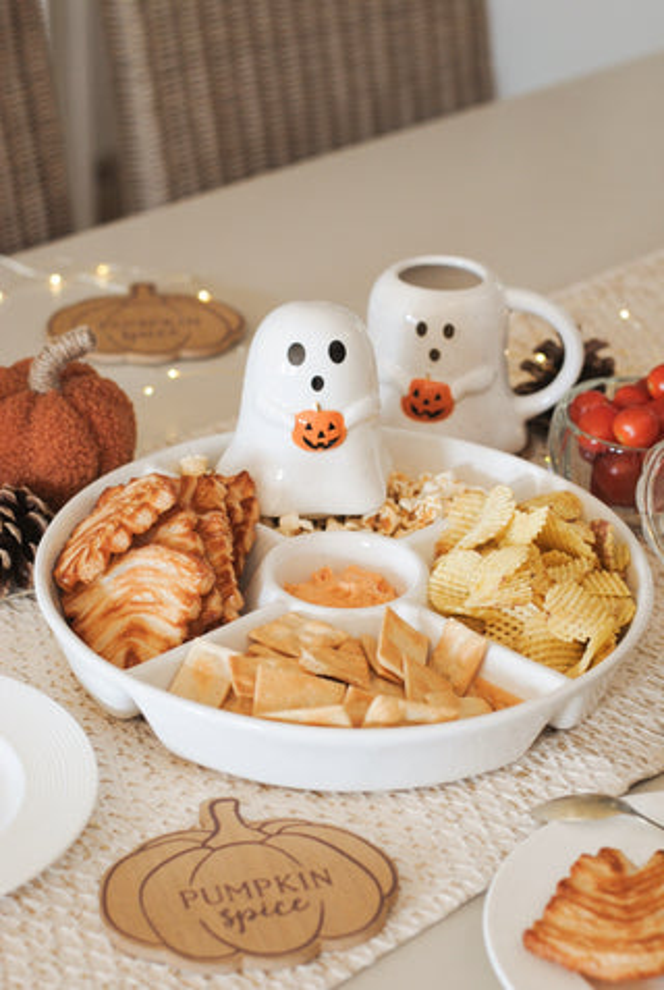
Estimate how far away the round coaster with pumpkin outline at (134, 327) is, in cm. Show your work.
Endpoints: (50, 316), (247, 330)
True size ~ 21.1 cm
Size in pixels = sqrt((247 - 50)**2 + (330 - 316)**2) = 197 px
Focal length ~ 1350 px
Depth = focal length * true size / size in pixels = 1350 * 21.1 / 197 = 144.6 cm
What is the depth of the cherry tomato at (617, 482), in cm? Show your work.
Endpoints: (623, 450), (623, 508)
True size ~ 4.6 cm
Size in pixels = 508 - 450 = 58 px
Depth = focal length * true size / size in pixels = 1350 * 4.6 / 58 = 107.1 cm
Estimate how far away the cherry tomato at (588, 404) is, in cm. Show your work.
Endpoints: (570, 419), (605, 394)
True size ~ 3.5 cm
Size in pixels = sqrt((605 - 570)**2 + (419 - 394)**2) = 43 px
Depth = focal length * true size / size in pixels = 1350 * 3.5 / 43 = 109.9 cm
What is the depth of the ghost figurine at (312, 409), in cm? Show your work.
Endpoints: (301, 301), (301, 516)
True size ~ 15.7 cm
Size in pixels = 516 - 301 = 215 px
Depth = focal length * true size / size in pixels = 1350 * 15.7 / 215 = 98.6 cm
